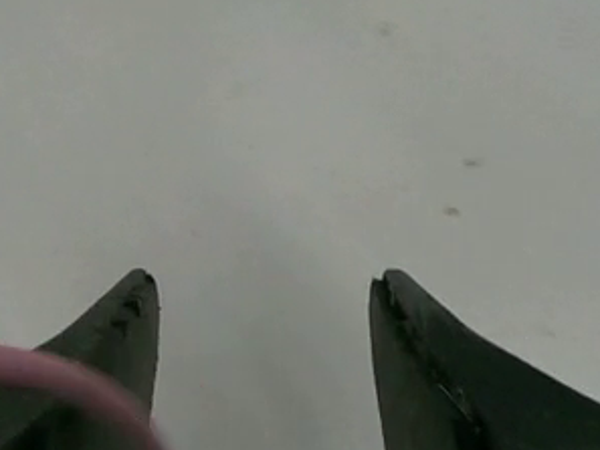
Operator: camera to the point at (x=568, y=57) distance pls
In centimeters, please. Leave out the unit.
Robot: 39.9
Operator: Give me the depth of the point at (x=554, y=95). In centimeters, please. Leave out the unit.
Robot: 39.3
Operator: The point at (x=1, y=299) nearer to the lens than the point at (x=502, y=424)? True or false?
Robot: False.
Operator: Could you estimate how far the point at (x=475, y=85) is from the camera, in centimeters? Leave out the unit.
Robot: 40.1
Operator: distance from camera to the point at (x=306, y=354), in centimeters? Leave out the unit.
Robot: 36.9
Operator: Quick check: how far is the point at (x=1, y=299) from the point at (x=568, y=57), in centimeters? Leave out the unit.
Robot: 31.2
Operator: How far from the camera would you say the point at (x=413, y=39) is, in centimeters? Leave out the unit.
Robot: 41.5
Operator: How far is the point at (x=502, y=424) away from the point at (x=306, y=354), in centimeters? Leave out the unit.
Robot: 29.4
